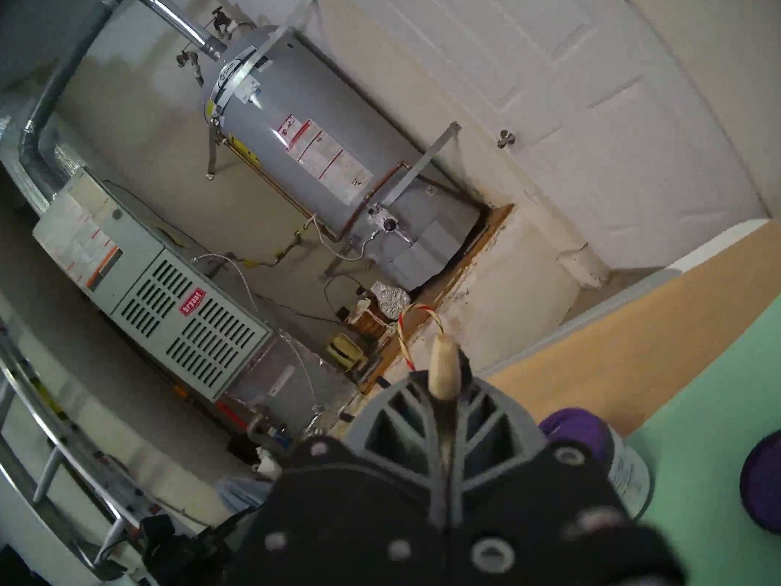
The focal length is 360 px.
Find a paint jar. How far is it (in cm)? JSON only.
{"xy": [629, 476], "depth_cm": 23.0}
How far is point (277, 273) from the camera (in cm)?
202.4
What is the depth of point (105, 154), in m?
1.707
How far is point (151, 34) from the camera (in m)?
1.721
